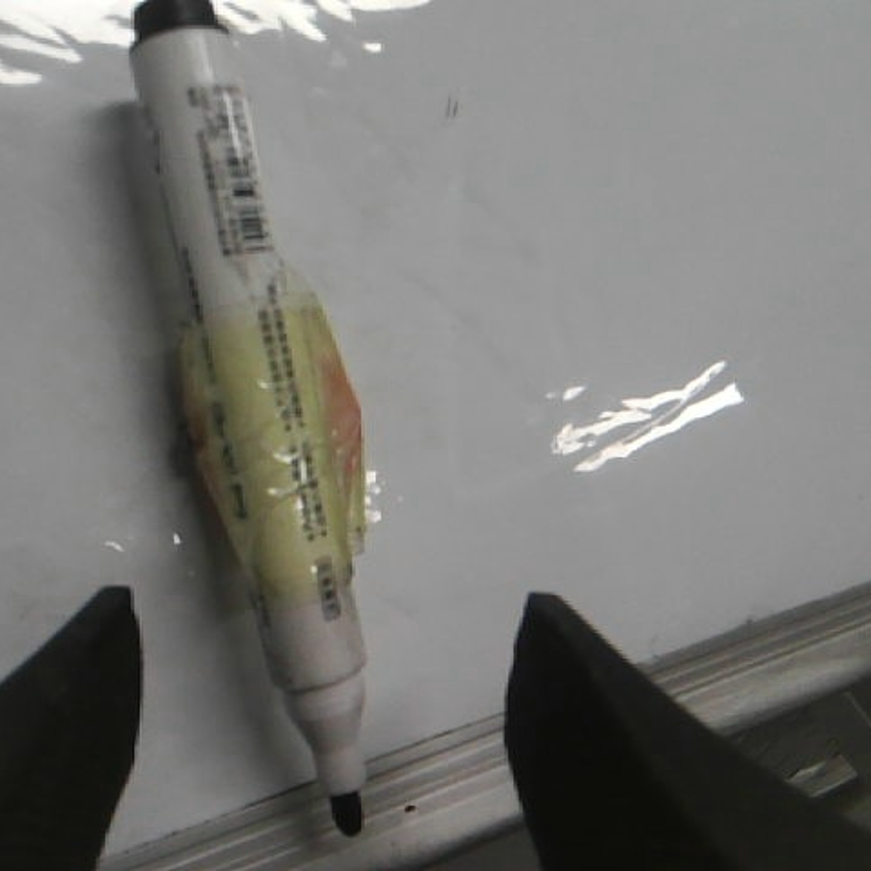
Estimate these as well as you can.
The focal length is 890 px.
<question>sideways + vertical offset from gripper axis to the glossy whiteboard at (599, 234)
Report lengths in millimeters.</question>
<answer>Right: 57mm, up: 38mm</answer>
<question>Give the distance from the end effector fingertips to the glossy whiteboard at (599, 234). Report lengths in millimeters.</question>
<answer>112mm</answer>
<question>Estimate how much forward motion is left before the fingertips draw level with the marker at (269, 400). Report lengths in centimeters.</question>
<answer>2.9cm</answer>
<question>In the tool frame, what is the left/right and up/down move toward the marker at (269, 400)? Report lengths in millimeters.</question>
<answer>Left: 9mm, up: 25mm</answer>
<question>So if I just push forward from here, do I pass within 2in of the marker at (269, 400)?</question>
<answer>Yes</answer>
